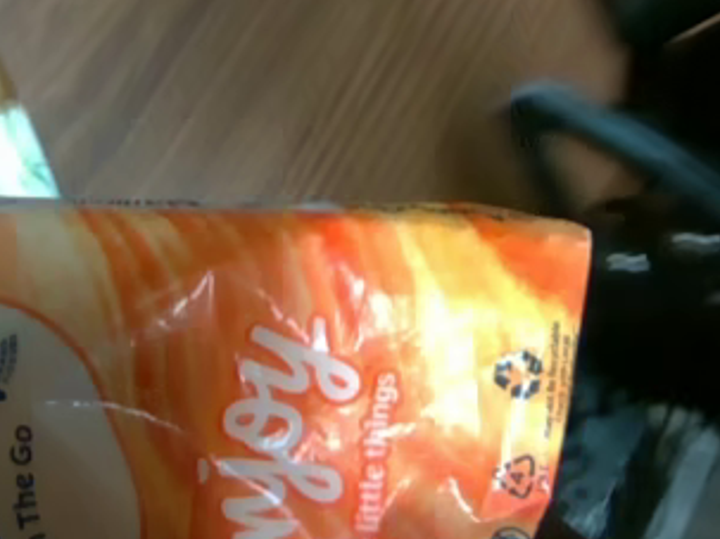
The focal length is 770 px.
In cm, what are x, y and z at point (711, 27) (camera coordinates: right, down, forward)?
(12.3, -8.7, 30.1)

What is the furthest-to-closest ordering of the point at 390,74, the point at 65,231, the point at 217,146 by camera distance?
the point at 390,74
the point at 217,146
the point at 65,231

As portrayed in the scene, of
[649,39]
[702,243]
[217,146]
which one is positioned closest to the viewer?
[702,243]

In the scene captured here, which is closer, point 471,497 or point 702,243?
point 471,497

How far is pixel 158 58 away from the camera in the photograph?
0.38 metres

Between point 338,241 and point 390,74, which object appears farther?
point 390,74

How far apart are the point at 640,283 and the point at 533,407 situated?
190mm

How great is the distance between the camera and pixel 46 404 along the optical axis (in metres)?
0.06

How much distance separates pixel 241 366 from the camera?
63 millimetres

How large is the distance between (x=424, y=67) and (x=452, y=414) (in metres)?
0.41

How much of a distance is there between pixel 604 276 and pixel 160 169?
0.720ft

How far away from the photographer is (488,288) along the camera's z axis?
70 millimetres

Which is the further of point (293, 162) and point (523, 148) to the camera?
point (293, 162)

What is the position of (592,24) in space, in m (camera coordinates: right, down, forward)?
(0.143, -0.155, 0.518)

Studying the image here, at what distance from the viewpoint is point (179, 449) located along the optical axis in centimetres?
6.4

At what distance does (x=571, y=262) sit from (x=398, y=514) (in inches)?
1.05

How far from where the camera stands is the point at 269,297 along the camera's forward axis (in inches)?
2.48

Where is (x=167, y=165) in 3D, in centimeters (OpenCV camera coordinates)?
(-9.7, -5.3, 38.0)

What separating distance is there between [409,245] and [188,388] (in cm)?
2.2

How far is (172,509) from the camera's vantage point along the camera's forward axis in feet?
0.21

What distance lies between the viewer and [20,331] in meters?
0.06

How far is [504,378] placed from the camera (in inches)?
2.81
